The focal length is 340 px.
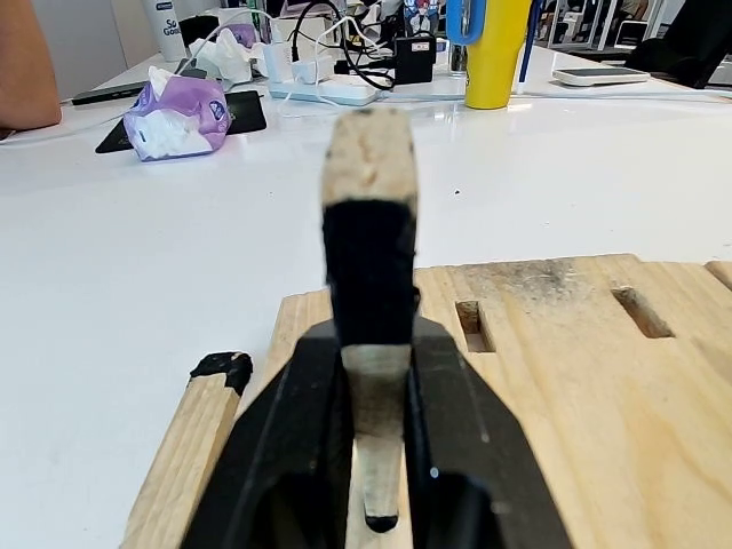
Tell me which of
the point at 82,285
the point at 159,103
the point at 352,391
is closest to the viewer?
the point at 352,391

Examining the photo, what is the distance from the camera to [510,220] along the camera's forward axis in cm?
29.4

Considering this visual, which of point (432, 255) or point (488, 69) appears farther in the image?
point (488, 69)

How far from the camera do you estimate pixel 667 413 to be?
136 mm

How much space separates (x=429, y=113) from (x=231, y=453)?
59.7cm

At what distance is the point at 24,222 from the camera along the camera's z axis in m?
0.337

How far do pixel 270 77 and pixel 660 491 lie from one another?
0.783m

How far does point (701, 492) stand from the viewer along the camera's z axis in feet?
0.377

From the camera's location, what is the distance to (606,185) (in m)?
0.330

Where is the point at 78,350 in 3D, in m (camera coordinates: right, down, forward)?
(-0.177, 0.030, 0.207)

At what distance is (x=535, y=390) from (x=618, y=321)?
65 mm

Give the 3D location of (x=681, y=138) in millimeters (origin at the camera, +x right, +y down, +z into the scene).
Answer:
(368, -192, 410)

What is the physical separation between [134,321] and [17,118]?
678mm

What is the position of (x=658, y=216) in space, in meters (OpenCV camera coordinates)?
(0.234, -0.068, 0.284)

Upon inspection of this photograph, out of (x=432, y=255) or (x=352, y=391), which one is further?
(x=432, y=255)

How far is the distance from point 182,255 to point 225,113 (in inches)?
12.67

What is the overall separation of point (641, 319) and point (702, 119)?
0.490 meters

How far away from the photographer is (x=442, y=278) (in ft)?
0.665

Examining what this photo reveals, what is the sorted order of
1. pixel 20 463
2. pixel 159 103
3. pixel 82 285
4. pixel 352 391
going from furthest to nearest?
1. pixel 159 103
2. pixel 82 285
3. pixel 20 463
4. pixel 352 391

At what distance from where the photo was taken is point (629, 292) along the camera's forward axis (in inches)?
7.43

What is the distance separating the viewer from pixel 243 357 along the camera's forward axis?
0.183m

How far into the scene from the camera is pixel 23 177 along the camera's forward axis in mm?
428

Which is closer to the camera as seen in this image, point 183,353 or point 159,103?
point 183,353
